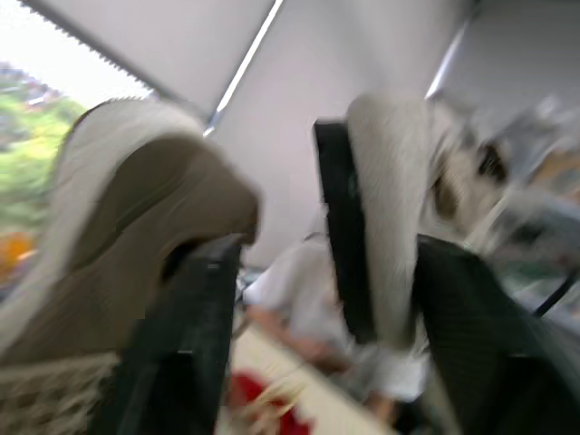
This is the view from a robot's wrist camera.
Operator: Checking: how far is the surface at (290, 332) from the surface at (338, 223)?
Robot: 0.913 metres
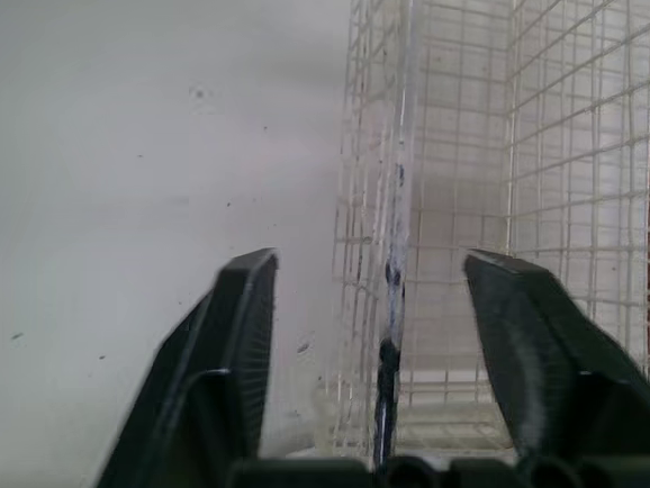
Operator: Checking: how far is the surface at (206, 334) from the surface at (511, 11)?
Robot: 0.209 metres
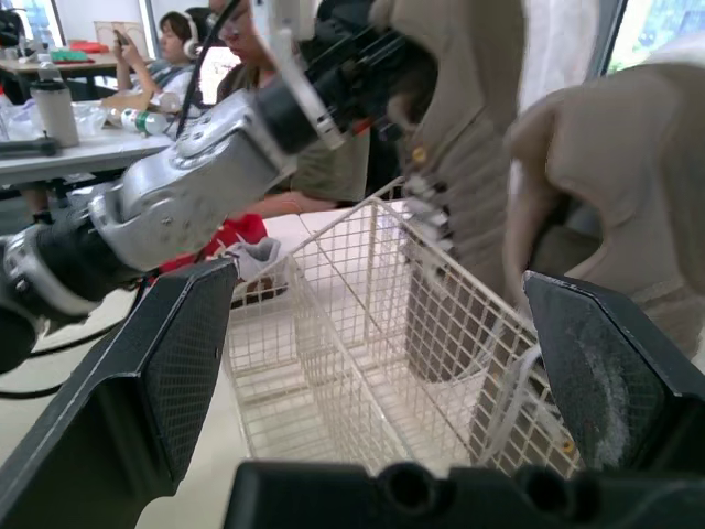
Operator: Checking: how far is the surface at (219, 131) from the surface at (362, 83)?
Robot: 0.083 metres
